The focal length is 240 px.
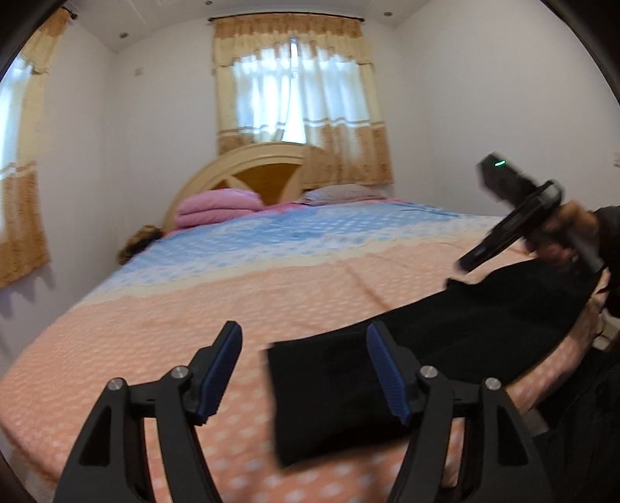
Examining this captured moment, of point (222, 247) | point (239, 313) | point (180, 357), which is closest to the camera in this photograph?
point (180, 357)

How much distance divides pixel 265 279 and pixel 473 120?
6.359 feet

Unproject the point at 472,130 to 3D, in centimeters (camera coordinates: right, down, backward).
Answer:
(132.1, -103.9, -125.4)

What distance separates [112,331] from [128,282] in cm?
28.5

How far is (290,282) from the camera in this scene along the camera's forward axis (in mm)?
425

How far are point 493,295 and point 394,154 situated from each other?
6.998 ft

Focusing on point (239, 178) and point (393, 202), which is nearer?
point (393, 202)

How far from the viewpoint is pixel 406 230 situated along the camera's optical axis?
68.9cm

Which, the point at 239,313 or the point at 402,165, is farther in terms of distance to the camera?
the point at 402,165

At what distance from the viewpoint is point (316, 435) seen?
11.9 cm

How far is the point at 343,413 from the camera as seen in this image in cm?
12.7

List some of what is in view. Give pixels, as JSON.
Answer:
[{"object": "pants", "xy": [407, 348]}]

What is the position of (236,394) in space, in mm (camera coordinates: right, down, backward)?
(-59, 118, -184)

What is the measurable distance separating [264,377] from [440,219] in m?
0.866

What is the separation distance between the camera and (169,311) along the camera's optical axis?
35.3 cm

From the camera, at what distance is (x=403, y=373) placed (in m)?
0.070

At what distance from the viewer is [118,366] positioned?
0.689ft

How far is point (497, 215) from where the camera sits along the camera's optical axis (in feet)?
4.226
